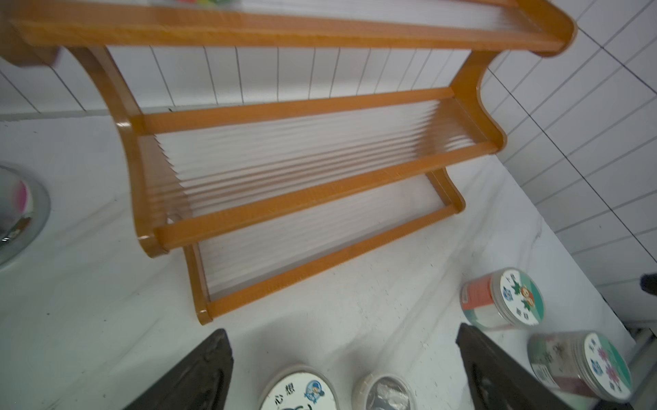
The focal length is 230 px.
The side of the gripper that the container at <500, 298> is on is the right.
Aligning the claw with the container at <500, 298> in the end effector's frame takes 235mm to the right and 177mm down.
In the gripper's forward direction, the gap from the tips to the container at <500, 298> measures 182mm.
